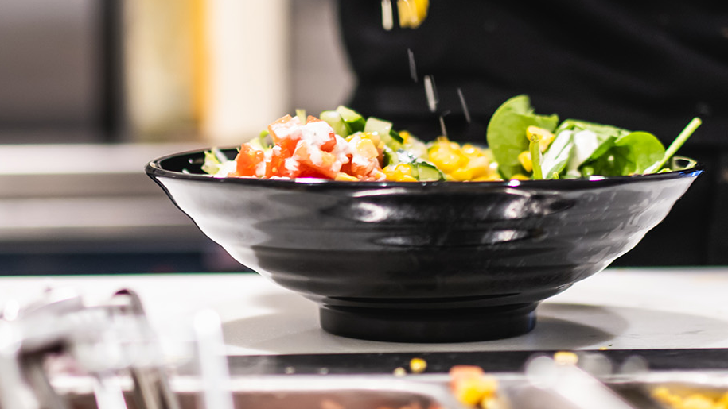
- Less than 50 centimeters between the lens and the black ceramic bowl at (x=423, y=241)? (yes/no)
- No
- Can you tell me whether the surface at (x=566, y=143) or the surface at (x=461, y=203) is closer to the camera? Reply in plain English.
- Of the surface at (x=461, y=203) and the surface at (x=566, y=143), the one nearer the lens is the surface at (x=461, y=203).
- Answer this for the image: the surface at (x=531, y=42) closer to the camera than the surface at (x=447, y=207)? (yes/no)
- No
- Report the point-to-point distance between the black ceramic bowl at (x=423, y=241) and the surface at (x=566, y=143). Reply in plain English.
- The straight-line distance between the black ceramic bowl at (x=423, y=241) and the surface at (x=566, y=143) is 16.0 centimeters.
